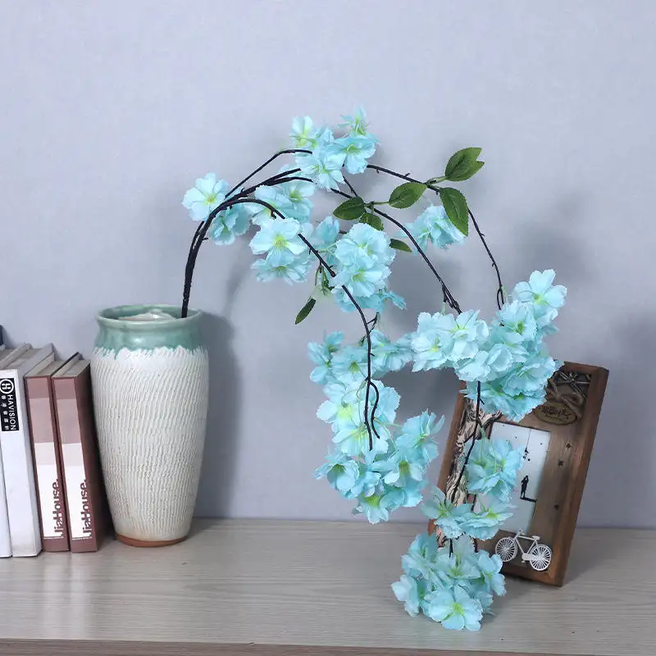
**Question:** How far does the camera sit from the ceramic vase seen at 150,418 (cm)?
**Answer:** Approx. 147.2 cm.

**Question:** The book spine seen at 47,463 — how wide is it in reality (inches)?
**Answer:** Approx. 1.2 in.

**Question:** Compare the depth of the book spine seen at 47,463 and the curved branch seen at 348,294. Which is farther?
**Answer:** The book spine.

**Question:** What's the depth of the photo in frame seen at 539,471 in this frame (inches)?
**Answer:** Approx. 58.5 in.

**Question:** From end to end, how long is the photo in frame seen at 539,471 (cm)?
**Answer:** Approx. 26.0 cm.

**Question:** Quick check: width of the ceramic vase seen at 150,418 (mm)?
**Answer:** Approx. 132 mm.

